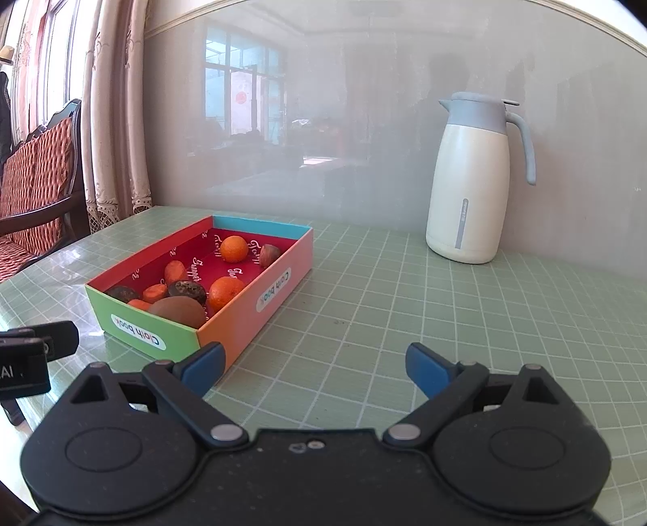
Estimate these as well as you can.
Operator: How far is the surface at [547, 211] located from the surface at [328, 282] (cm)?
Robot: About 45.3 cm
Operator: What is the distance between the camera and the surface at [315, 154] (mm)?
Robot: About 578 mm
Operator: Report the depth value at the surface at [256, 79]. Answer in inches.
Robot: About 21.5 in
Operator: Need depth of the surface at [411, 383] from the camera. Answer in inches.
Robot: About 9.1 in
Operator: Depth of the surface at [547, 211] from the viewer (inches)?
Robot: About 17.6 in
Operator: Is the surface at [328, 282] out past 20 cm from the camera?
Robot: Yes
